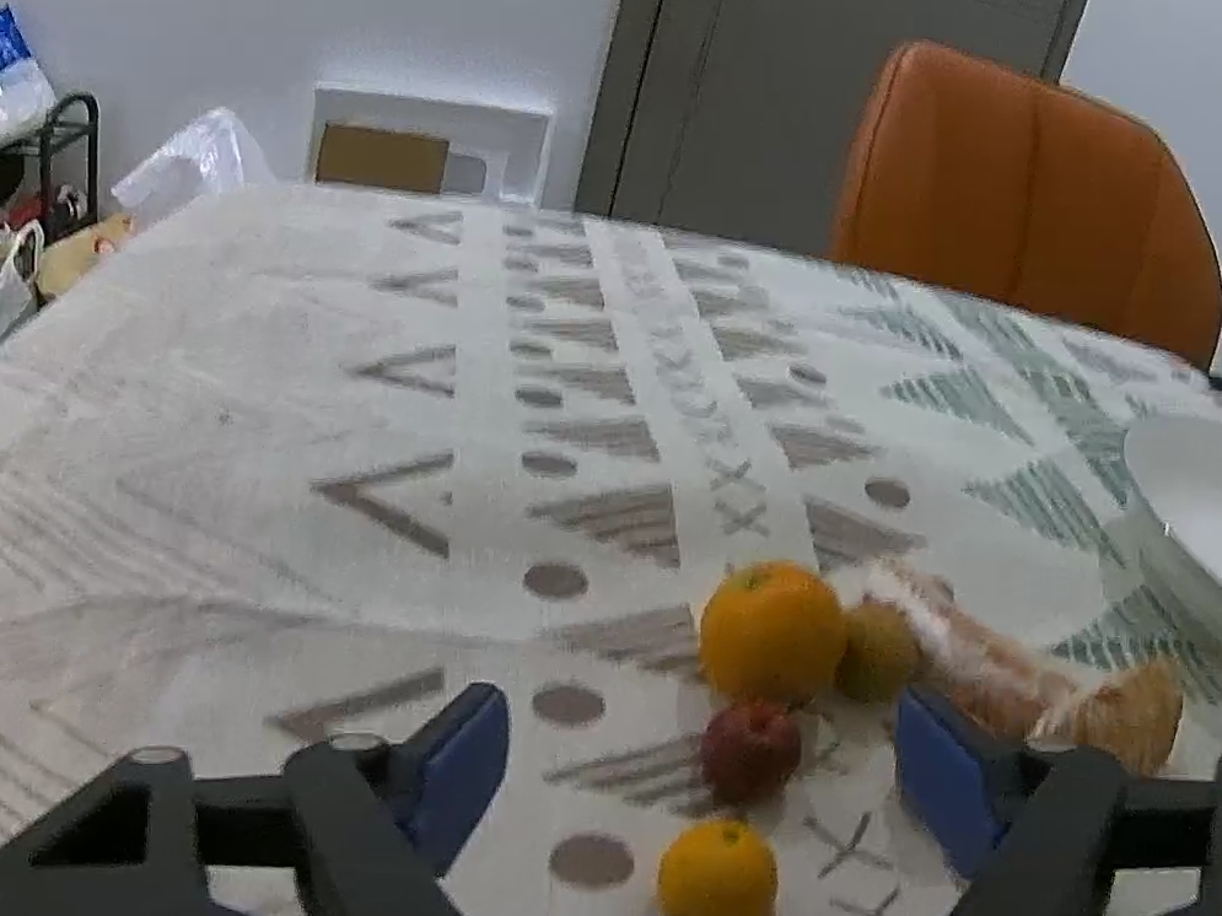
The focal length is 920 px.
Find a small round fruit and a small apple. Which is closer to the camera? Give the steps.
Small round fruit: pixel (878, 650), depth ~ 24.4 cm
Small apple: pixel (749, 748), depth ~ 20.5 cm
Depths: 20.5 < 24.4
Closer: small apple
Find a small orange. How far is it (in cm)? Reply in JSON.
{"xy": [719, 877], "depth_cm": 17.3}
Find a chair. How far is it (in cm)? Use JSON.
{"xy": [1026, 205], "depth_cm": 84.6}
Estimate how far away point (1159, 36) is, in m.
1.348
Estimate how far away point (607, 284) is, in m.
0.449
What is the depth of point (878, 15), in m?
1.551
